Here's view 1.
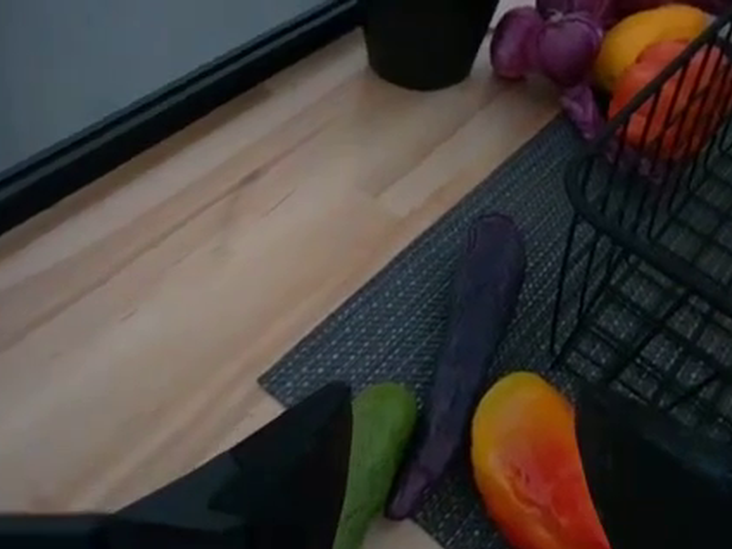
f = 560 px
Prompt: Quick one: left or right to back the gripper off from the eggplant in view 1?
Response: left

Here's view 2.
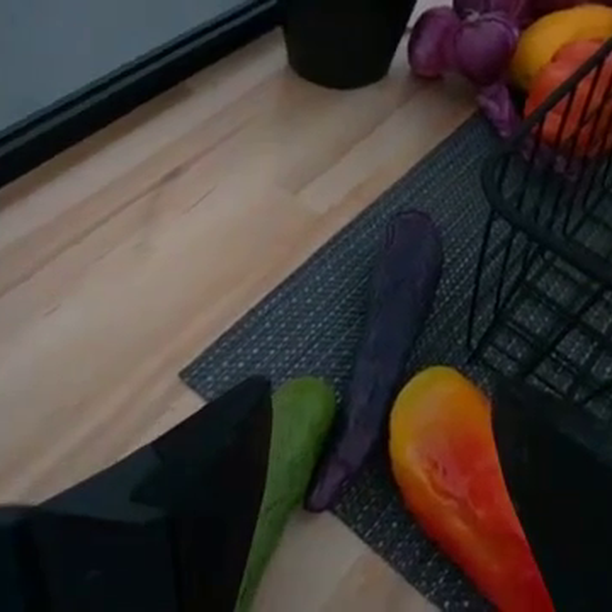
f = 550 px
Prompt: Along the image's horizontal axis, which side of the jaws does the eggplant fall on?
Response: right

